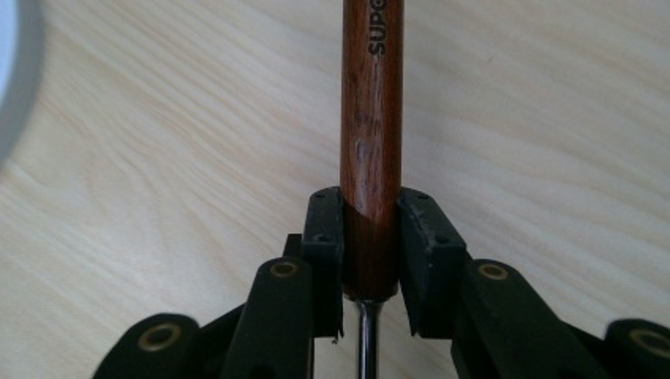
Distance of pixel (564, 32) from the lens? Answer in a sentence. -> Its depth is about 6.0 inches.
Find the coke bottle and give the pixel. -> I'd need a view that shows the coke bottle, and this one doesn't.
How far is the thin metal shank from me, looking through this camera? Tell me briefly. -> Close to 3.4 inches.
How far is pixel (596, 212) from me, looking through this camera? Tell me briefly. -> Roughly 5.4 inches.
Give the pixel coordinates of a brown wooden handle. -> (372, 135)
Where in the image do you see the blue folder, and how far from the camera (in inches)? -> There isn't a blue folder in this view.
